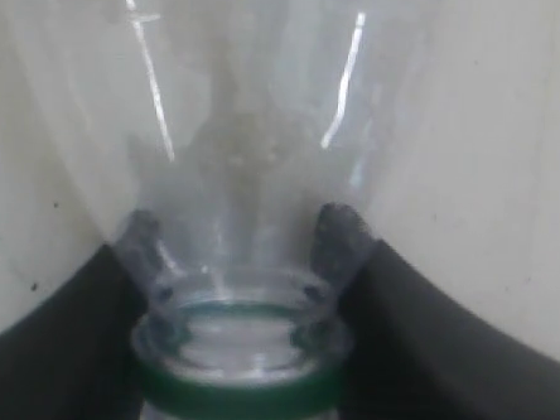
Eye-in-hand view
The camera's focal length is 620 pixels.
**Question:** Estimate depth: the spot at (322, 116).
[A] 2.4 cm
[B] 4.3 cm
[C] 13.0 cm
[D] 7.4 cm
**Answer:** C

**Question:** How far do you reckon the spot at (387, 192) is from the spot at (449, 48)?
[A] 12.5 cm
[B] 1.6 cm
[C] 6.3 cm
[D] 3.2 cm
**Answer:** D

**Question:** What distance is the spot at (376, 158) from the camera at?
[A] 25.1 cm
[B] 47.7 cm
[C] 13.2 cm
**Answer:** C

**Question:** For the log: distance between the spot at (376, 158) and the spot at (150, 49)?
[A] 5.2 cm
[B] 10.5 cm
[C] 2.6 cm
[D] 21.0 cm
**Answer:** A

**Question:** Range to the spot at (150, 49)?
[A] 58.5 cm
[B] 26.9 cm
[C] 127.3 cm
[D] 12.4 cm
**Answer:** D

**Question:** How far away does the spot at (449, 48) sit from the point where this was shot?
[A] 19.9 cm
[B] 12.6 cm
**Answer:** B

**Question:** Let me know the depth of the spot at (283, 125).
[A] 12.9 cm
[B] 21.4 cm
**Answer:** A

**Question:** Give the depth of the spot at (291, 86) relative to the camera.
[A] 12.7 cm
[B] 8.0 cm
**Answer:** A

